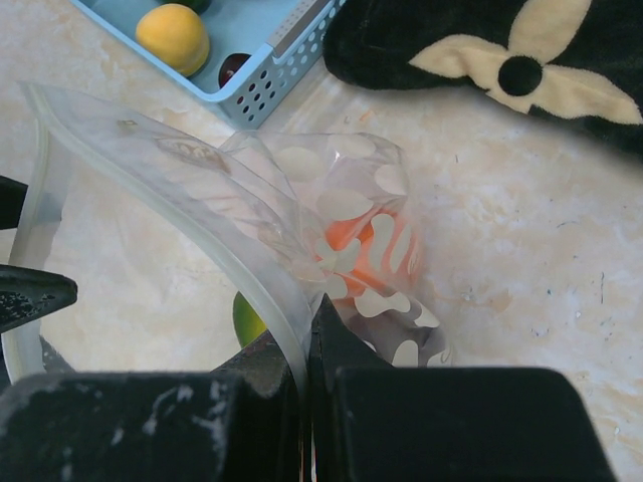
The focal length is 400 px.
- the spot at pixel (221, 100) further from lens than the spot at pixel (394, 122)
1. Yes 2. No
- 2.
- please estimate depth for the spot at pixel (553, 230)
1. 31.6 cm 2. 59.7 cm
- 1.
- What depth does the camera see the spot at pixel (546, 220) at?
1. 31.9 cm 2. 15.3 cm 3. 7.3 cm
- 1.
